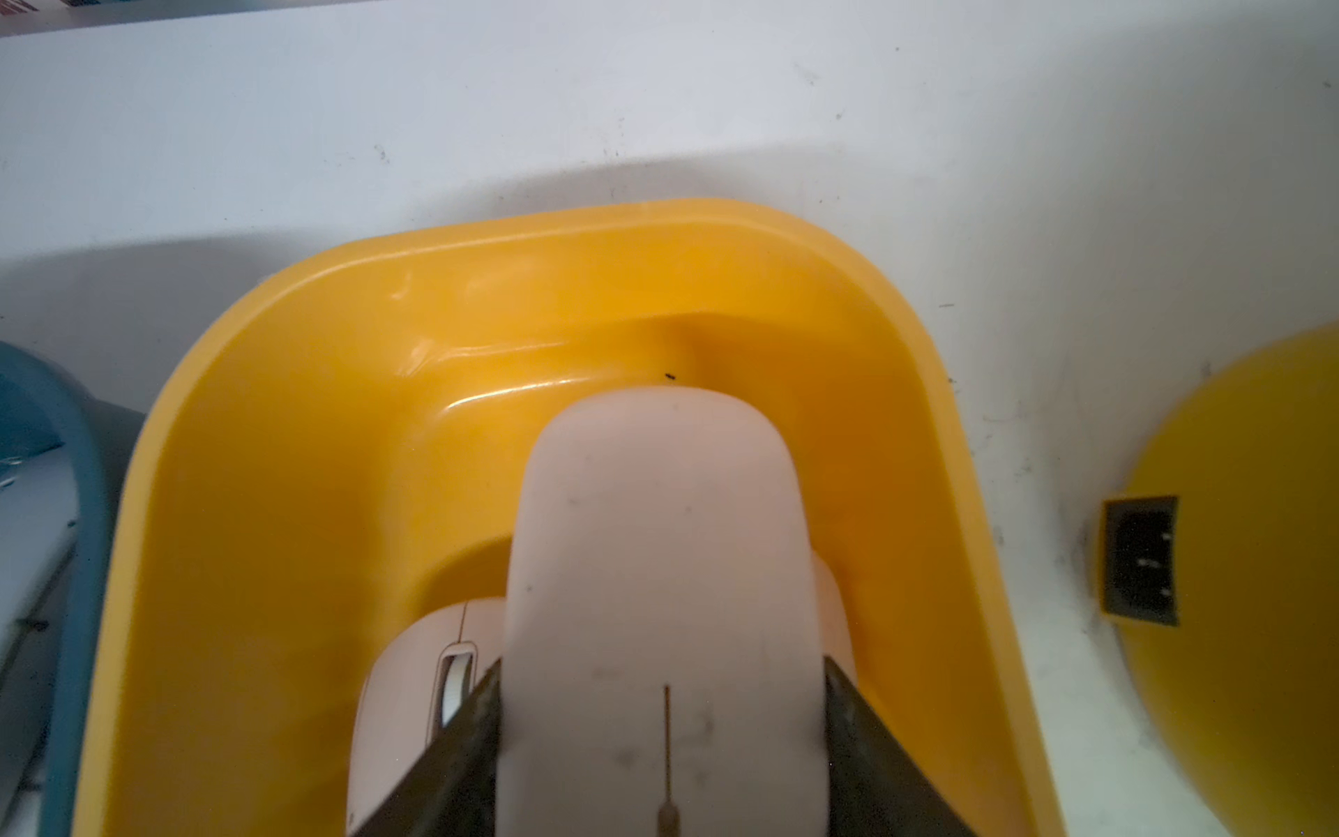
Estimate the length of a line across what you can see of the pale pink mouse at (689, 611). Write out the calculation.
Real span ≈ 5.6 cm
Endpoints: (505, 611), (820, 611)
Span in the image = 820 - 505 = 315 px
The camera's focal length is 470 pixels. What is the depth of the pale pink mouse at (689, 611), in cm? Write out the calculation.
Distance = focal length × real span / span in the image = 470 × 5.6 / 315 = 8.4 cm
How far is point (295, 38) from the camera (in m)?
0.201
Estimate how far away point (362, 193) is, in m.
0.183
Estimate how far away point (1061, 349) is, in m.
0.164
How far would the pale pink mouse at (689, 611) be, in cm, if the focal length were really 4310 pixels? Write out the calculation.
Distance = focal length × real span / span in the image = 4310 × 5.6 / 315 = 76.6 cm
